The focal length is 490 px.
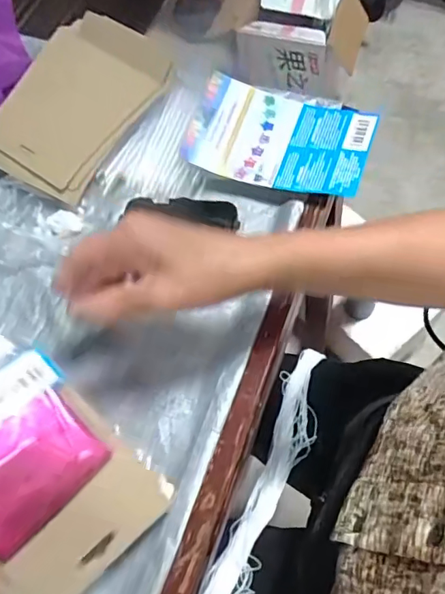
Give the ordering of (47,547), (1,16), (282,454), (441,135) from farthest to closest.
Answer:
(441,135) > (1,16) > (282,454) > (47,547)

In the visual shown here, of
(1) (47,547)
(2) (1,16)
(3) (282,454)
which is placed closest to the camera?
(1) (47,547)

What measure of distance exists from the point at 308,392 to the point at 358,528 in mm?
246

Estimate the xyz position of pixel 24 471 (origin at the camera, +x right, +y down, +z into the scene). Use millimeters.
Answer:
(-128, 117, 342)

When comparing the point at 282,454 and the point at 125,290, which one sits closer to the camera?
the point at 125,290

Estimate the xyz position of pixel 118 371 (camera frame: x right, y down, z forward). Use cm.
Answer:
(-8.7, 6.7, 44.6)

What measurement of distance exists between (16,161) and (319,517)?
18.27 inches

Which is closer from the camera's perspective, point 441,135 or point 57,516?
point 57,516

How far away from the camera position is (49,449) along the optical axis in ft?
1.155

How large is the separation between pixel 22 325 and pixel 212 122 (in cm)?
26.9

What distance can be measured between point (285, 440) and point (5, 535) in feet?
1.072

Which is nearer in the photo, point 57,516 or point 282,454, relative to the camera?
point 57,516

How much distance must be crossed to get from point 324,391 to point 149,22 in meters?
1.570

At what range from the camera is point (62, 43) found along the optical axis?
22.54 inches

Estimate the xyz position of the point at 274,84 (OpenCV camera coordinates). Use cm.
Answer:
(15.3, -57.0, 135.5)

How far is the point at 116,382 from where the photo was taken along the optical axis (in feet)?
1.451

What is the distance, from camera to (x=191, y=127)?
51.1 cm

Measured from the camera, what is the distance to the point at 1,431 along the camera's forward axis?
344 mm

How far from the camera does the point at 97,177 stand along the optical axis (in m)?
0.530

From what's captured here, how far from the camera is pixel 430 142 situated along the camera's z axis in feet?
4.675

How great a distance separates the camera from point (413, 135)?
4.722 ft

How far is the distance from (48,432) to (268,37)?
1201mm

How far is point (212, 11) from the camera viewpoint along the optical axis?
154.6cm
